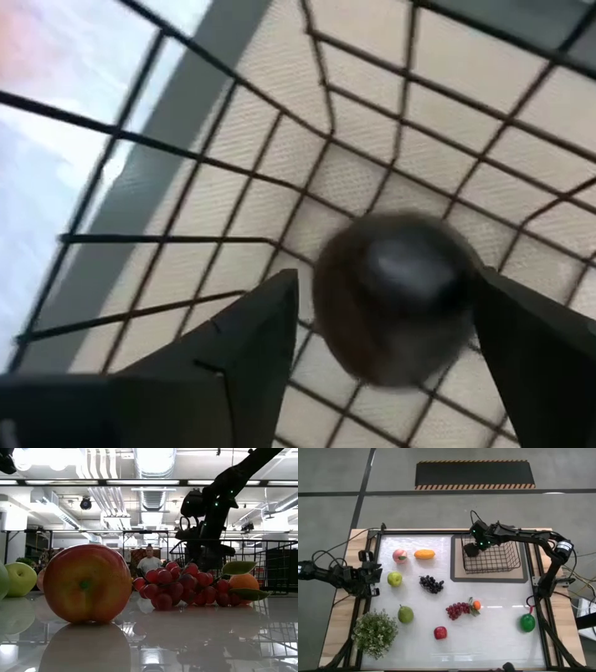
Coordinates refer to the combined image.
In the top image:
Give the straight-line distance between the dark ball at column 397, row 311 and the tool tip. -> 0.7 cm, roughly.
